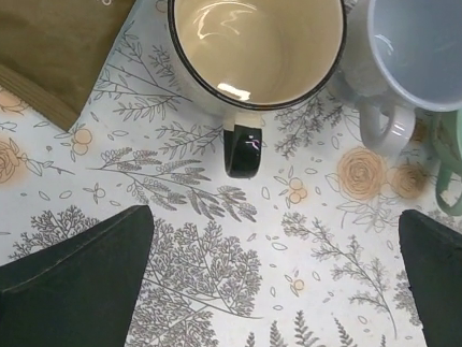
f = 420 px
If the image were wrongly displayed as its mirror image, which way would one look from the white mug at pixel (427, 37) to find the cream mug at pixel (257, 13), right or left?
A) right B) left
A
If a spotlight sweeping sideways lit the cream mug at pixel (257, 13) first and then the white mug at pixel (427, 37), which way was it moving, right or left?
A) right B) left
A
